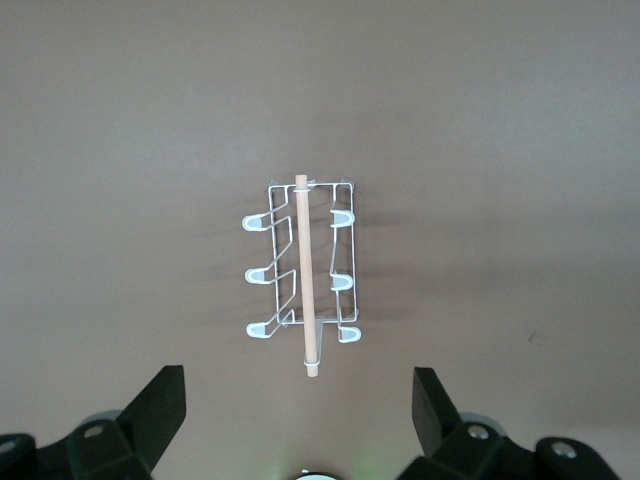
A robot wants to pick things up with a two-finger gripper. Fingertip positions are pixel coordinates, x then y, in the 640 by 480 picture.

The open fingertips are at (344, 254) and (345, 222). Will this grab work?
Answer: No

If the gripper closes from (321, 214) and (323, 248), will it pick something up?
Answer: No

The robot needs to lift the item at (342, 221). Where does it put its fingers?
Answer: [[342, 199], [342, 231]]

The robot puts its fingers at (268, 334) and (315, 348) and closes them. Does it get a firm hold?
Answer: No

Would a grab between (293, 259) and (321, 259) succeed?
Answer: Yes

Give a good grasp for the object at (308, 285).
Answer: [[295, 275], [322, 274]]

